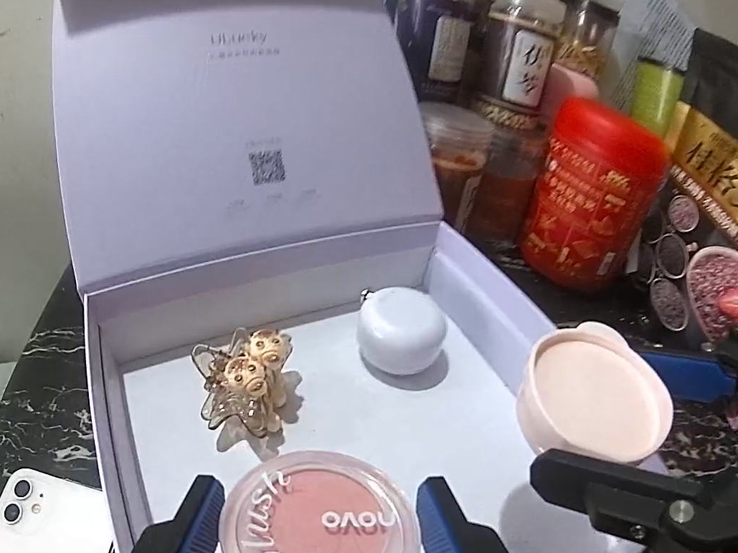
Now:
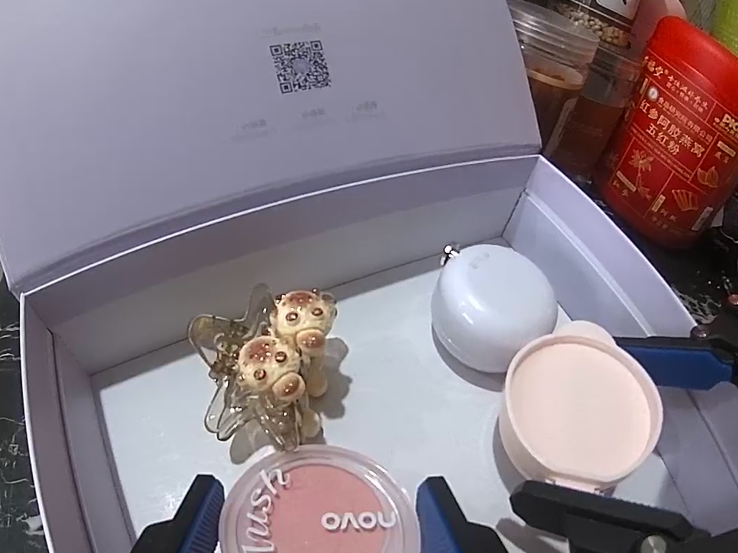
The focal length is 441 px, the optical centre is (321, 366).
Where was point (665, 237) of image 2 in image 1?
[574, 283]
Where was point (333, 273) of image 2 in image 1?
[285, 309]
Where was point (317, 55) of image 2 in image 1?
[278, 160]
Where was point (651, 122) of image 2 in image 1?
[552, 189]
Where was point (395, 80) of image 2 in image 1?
[330, 175]
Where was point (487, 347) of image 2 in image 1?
[387, 349]
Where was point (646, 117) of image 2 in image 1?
[548, 185]
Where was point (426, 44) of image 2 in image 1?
[354, 148]
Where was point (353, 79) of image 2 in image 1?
[301, 175]
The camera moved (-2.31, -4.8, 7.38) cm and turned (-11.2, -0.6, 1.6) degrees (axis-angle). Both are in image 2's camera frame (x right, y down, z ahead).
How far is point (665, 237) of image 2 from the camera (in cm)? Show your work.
Match in image 1: (574, 283)
Lens distortion: too large to triangulate
Depth ≈ 22.5 cm
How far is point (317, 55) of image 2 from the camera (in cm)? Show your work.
Match in image 1: (278, 160)
Lens distortion: too large to triangulate
Depth ≈ 12.3 cm
